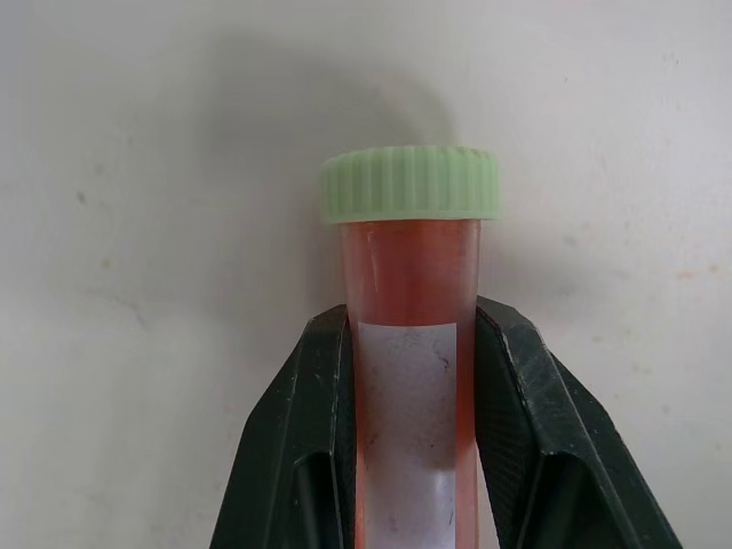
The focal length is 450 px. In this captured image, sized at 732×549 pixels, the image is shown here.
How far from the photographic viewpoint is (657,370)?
11.1cm

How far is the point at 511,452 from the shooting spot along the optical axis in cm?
6.7

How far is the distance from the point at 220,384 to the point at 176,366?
0.038ft

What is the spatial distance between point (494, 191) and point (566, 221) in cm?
3.5

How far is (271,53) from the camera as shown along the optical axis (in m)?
0.10

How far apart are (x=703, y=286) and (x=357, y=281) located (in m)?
0.09

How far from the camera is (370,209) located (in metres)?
0.07

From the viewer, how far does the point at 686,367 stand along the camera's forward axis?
11.1 centimetres

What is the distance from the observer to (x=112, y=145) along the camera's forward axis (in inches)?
4.10

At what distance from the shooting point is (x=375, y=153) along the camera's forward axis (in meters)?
0.07

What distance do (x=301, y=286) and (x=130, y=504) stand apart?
7.4 cm

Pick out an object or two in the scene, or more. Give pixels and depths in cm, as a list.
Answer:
- red test tube [411, 287]: 7.9 cm

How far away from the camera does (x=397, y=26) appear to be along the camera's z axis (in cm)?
9.8

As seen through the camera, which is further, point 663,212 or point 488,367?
point 663,212

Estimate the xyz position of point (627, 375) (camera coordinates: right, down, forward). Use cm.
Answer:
(6.5, 2.5, 11.1)

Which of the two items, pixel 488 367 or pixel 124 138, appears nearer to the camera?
pixel 488 367

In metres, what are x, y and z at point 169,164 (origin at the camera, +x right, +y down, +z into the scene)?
(-0.046, -0.026, 0.104)
